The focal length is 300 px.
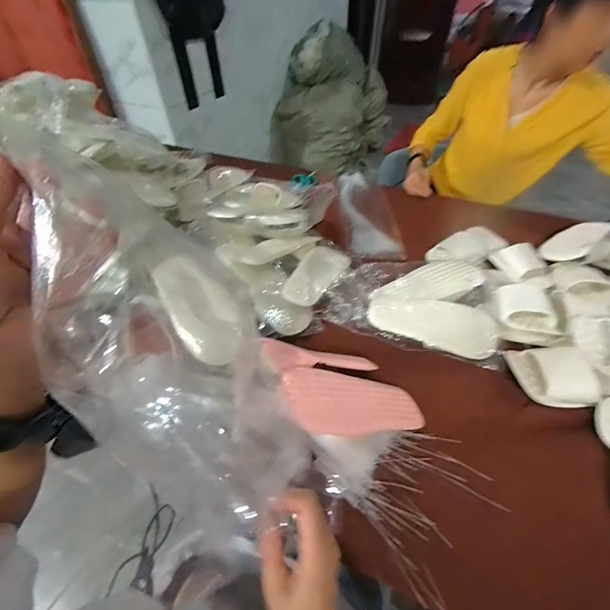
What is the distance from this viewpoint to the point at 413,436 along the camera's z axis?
18.00 inches

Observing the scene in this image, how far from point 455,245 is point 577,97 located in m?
0.532

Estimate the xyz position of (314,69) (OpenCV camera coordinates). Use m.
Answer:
(0.075, -1.770, 2.275)

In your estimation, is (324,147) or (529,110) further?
(324,147)

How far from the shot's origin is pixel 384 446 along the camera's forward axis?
0.442m

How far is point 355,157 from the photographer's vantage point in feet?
8.511

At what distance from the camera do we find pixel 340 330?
623 millimetres

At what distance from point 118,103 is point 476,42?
219.3 cm

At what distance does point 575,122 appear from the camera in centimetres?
83.3

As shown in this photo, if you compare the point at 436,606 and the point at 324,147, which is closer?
the point at 436,606

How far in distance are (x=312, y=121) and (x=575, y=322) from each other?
234.3 cm

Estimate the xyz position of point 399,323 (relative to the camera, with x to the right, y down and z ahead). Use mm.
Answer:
(181, 35, 581)

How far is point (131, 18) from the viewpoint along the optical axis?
1.345 m

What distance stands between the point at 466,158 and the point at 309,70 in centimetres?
181.4

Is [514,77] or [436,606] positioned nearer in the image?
[436,606]

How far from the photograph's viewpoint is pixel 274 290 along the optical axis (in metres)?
0.602

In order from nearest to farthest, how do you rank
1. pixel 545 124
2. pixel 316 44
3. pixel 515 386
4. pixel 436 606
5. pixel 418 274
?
pixel 436 606
pixel 515 386
pixel 418 274
pixel 545 124
pixel 316 44

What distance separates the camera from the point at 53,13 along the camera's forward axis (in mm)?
1240

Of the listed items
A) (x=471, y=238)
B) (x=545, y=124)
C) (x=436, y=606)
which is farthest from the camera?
(x=545, y=124)

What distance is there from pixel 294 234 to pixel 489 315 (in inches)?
17.76

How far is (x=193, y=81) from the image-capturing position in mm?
1579

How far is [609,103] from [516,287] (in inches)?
25.05

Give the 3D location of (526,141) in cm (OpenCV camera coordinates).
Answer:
(67.0, -49.5, 91.6)
